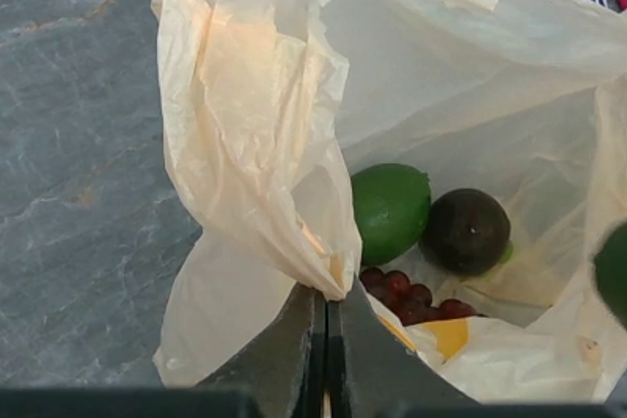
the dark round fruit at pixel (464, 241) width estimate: 5.8cm
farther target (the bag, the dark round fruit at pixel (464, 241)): the dark round fruit
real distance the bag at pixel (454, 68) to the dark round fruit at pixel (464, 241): 17.8cm
